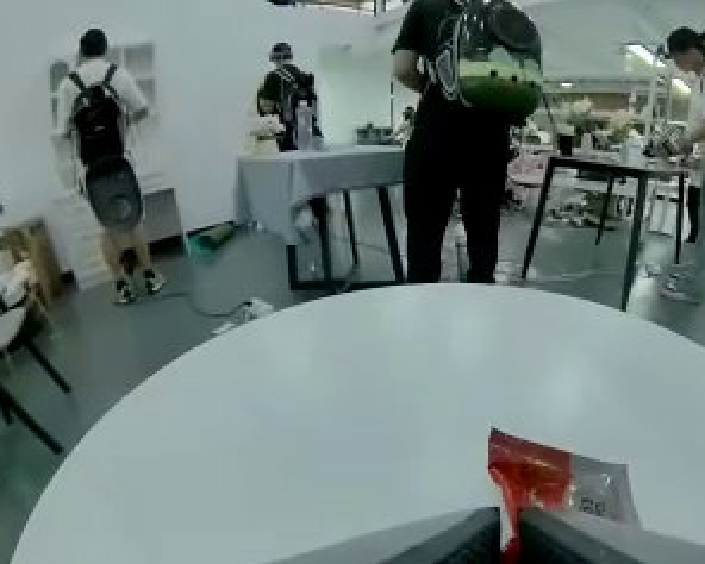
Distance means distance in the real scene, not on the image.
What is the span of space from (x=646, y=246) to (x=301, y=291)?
298.6cm

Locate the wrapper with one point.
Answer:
[558, 484]

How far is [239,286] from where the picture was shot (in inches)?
103.12

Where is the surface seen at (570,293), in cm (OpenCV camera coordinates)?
(128.3, 4.7, 189.4)

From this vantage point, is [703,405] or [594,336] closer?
[703,405]

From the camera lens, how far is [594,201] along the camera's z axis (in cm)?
380.7

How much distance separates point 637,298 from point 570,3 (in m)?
3.77

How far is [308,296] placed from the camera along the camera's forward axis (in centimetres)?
227.1

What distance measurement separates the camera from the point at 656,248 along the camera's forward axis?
98.83 inches

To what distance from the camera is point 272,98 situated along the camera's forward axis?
11.860 ft

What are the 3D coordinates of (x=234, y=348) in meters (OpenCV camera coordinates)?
(-0.107, 0.057, 0.340)

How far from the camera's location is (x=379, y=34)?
6.09 metres

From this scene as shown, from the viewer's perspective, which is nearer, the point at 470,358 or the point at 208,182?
the point at 470,358

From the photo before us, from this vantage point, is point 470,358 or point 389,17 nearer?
point 470,358

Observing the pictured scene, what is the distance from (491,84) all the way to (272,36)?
13.316 ft

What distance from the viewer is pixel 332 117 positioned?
7008mm

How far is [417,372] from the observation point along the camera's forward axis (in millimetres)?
292

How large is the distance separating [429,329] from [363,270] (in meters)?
2.27
